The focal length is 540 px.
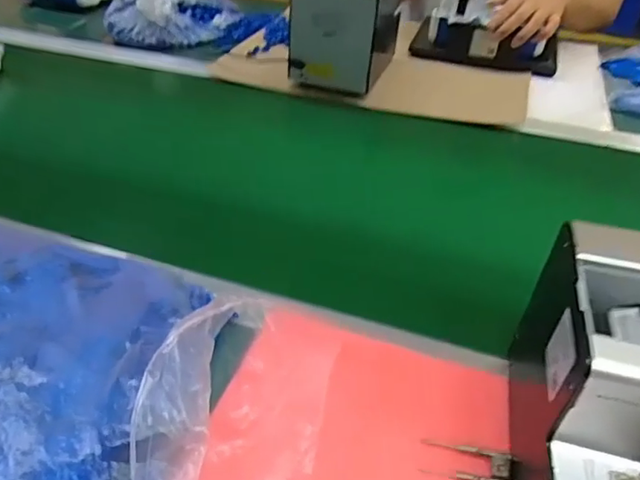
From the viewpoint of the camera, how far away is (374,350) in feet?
1.372

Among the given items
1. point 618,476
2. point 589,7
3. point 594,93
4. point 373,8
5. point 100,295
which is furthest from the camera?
point 589,7

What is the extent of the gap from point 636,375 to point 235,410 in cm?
25.5

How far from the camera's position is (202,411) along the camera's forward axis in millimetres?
331

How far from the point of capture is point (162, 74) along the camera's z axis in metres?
0.881

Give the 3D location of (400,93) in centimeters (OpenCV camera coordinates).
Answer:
(12.0, -22.0, 82.4)

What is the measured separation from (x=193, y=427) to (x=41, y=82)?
2.493 feet

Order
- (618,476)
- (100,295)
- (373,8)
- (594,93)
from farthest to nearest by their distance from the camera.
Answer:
(594,93)
(373,8)
(100,295)
(618,476)

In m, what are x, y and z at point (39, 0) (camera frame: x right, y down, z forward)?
(-0.560, -0.478, 1.055)

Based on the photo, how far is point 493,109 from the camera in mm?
784

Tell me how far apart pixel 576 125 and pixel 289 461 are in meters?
0.647

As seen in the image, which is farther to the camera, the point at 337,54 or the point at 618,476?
the point at 337,54

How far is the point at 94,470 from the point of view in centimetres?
30.7

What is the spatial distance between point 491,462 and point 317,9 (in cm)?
60.6

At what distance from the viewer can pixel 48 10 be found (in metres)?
1.054

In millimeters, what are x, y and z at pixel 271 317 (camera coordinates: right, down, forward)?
(-41, 65, 455)

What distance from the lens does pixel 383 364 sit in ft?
1.352

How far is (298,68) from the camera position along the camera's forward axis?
801 mm

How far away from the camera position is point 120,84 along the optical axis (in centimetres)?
89.8

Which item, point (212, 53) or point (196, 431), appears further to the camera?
point (212, 53)

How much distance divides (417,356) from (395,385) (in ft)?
0.106

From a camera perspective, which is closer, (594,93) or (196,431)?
(196,431)

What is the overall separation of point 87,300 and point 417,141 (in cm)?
52.4
